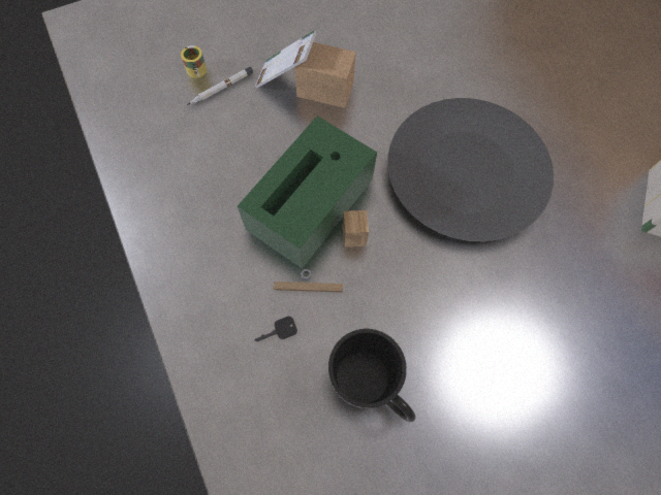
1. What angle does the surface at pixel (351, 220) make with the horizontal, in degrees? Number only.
0
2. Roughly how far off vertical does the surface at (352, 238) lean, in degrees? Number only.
0
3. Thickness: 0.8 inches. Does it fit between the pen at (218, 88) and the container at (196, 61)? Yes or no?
yes
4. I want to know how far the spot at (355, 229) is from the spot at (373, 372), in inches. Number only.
7.1
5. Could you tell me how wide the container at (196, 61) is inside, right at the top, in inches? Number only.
0.9
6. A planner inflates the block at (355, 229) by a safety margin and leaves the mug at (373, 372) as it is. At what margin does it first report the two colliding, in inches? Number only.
5.3
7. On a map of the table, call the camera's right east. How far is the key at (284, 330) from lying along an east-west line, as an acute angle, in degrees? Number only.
23
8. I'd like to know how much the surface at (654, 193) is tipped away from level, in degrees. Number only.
90
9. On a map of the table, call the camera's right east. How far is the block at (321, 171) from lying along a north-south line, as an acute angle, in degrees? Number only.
34
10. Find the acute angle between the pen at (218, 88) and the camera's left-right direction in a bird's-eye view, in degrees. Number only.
36
